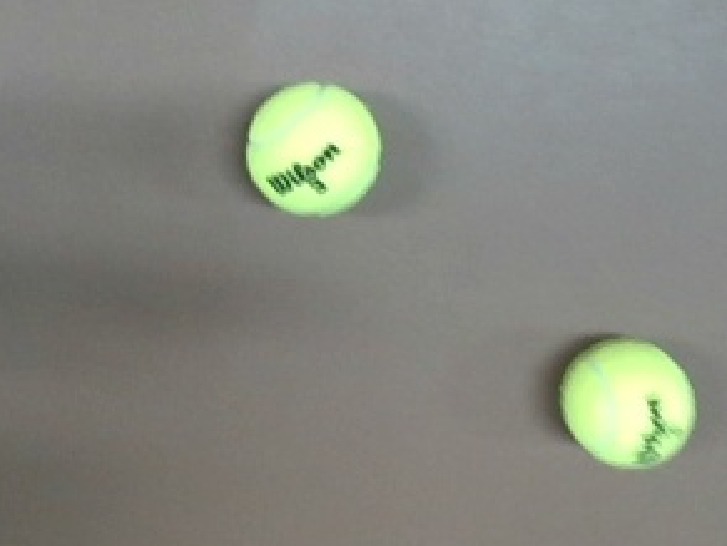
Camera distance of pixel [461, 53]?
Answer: ~0.524 m
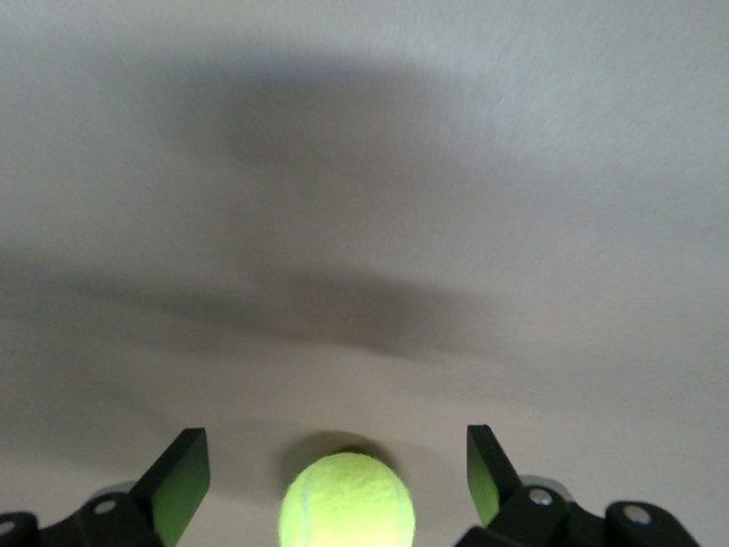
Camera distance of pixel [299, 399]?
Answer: ~0.235 m
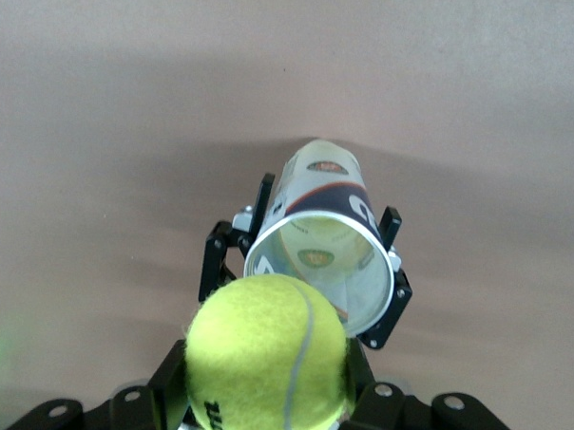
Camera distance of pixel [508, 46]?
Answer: ~0.313 m
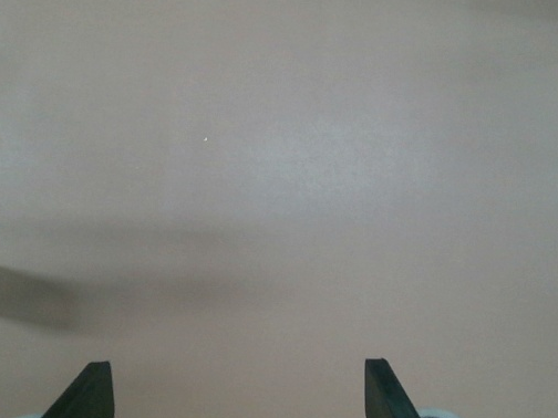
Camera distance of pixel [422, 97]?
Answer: ~0.636 m
